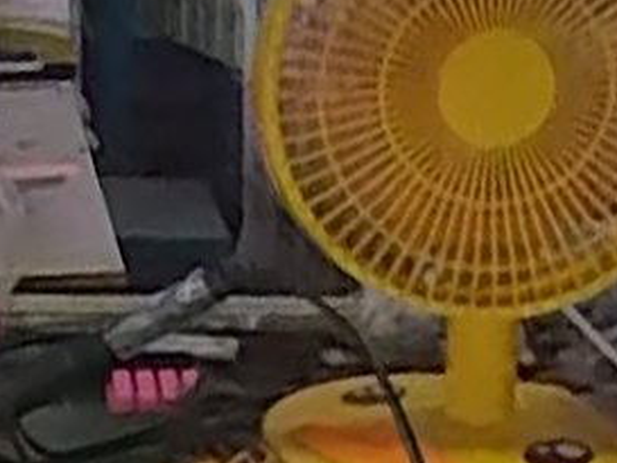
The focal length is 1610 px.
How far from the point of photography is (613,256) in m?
0.794

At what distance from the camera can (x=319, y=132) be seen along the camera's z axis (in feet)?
2.429

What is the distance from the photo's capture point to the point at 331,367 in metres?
1.001

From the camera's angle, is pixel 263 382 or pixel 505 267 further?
pixel 263 382

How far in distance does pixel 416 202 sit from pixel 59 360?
219 mm

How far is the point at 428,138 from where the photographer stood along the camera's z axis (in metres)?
0.763

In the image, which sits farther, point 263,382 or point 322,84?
point 263,382

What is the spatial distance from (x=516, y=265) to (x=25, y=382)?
26.7 centimetres

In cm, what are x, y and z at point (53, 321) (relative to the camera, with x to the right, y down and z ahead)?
(-17.1, 6.1, 107.5)

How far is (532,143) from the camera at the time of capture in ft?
2.511

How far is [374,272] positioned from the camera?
0.773 m

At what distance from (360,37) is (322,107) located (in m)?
0.037

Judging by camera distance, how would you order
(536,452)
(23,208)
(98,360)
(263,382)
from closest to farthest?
1. (98,360)
2. (536,452)
3. (263,382)
4. (23,208)

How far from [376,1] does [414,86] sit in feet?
0.160

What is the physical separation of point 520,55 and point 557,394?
265mm

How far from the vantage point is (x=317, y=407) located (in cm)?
90.7

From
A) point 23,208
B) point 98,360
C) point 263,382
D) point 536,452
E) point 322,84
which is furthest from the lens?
point 23,208

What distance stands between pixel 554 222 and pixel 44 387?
0.899 feet

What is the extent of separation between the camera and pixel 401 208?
2.531 ft

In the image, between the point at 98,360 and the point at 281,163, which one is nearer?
the point at 98,360

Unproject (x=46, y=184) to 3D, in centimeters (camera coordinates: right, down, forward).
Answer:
(-21.2, -3.8, 129.6)

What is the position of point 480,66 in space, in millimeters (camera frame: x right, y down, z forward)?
(79, -76, 754)

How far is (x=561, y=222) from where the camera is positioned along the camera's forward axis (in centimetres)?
78.2
